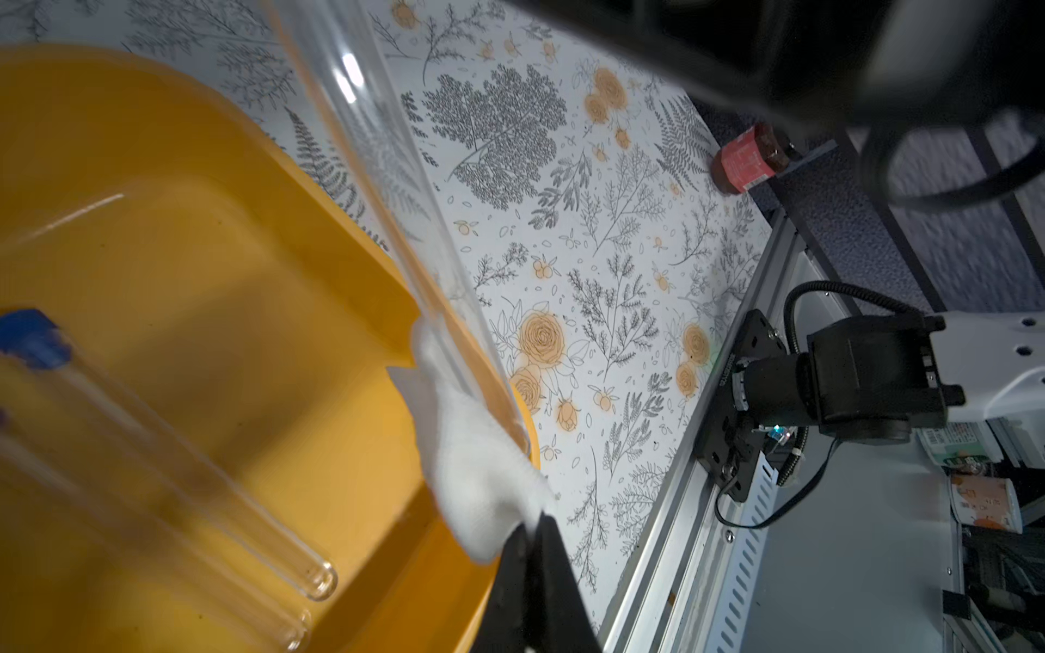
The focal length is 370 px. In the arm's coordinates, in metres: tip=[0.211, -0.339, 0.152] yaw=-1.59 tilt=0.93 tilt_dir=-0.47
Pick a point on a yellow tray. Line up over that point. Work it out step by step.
Yellow tray: pixel (176, 243)
Going straight down, the gripper lands at: (408, 495)
Gap right in the picture ≈ -0.121 m
Gap up in the picture ≈ 0.108 m
Picture right, in the arm's axes = (cos(yaw), sin(yaw)) = (cos(-1.59), sin(-1.59)) = (-0.019, -1.000)
Picture up, in the arm's axes = (-sin(yaw), cos(yaw)) = (1.000, -0.019)
Move = gap right × picture right + gap up × picture up = -0.121 × (-0.019, -1.000) + 0.108 × (1.000, -0.019) = (0.110, 0.119) m
Target = tip + move = (0.211, -0.339) + (0.110, 0.119) = (0.321, -0.220) m
Distance to move = √(0.110² + 0.119²) = 0.162 m
Already lined up (within 0.02 m)? 0.162 ≥ 0.02, so no
